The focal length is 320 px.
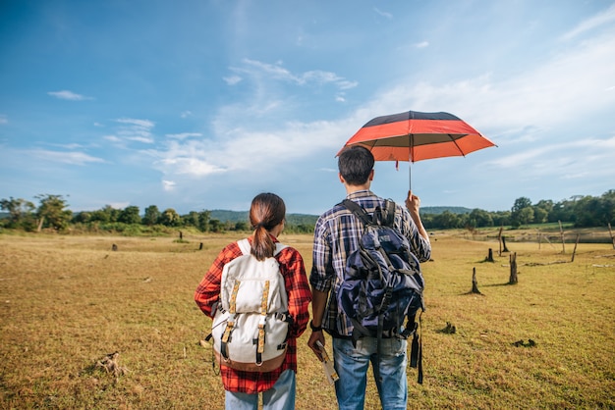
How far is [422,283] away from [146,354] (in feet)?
19.8

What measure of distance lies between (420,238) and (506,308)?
30.5ft

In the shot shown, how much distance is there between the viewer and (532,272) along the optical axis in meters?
17.0

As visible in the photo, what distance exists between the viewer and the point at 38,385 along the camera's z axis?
4.91 metres

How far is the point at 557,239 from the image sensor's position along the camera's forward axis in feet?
161

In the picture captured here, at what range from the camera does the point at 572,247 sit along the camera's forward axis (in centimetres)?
3184

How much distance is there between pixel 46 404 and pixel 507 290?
14.0 metres

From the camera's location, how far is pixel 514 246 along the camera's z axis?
37250 millimetres

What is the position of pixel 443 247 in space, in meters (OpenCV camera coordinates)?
(16.14, 5.07, 37.41)

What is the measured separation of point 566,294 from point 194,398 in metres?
13.1

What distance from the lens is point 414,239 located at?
8.49 ft

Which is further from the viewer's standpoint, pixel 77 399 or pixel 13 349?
pixel 13 349

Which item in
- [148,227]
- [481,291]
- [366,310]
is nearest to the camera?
[366,310]

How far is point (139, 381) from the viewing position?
201 inches

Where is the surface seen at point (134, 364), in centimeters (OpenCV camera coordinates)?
(-314, 289, 570)

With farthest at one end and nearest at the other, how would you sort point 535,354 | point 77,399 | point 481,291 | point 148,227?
point 148,227 > point 481,291 > point 535,354 > point 77,399

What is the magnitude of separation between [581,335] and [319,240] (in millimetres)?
8403

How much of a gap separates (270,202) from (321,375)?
4.14 m

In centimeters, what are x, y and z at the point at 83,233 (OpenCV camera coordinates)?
(-3222, 416, 4528)

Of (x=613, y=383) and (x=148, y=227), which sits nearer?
(x=613, y=383)

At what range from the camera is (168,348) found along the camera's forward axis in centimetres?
649

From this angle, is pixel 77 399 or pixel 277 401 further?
pixel 77 399

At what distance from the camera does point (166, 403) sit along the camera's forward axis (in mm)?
4484
